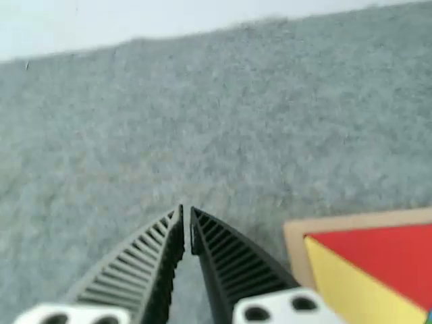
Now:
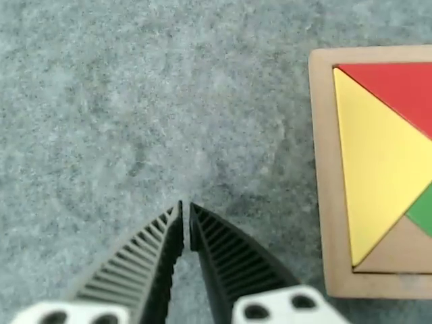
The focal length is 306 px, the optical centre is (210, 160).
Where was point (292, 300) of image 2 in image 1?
on the gripper
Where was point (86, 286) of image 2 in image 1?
on the gripper
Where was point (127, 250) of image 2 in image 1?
on the gripper
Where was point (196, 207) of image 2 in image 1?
on the gripper
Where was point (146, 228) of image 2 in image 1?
on the gripper
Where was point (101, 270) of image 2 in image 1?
on the gripper
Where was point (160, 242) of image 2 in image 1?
on the gripper
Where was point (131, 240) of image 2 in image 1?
on the gripper
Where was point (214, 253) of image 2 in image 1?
on the gripper
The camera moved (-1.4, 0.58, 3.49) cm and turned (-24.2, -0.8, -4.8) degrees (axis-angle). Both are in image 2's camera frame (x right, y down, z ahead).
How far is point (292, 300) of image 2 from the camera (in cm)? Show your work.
Match in image 1: it moves with the camera, so can't triangulate
Estimated depth ≈ 7.3 cm
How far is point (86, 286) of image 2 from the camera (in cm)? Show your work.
Match in image 1: it moves with the camera, so can't triangulate
Estimated depth ≈ 8.2 cm
